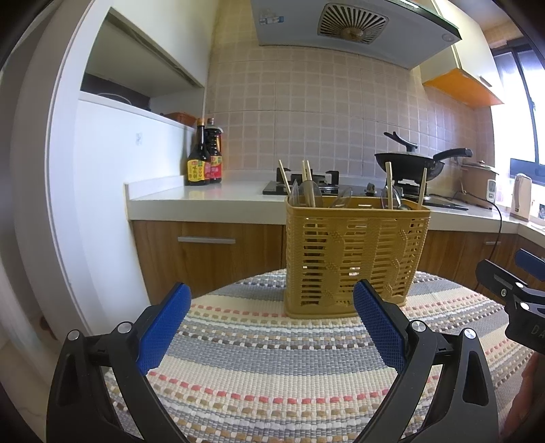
farther from camera (the surface at (x=228, y=300) vs the surface at (x=128, y=225)) - the surface at (x=128, y=225)
nearer item, the surface at (x=248, y=345) vs the surface at (x=410, y=307) - the surface at (x=248, y=345)
camera range to the surface at (x=332, y=328) - 22.7 centimetres
the surface at (x=217, y=303) z distance from camera - 27.5 centimetres
the surface at (x=191, y=130) distance from lens - 79.7 centimetres
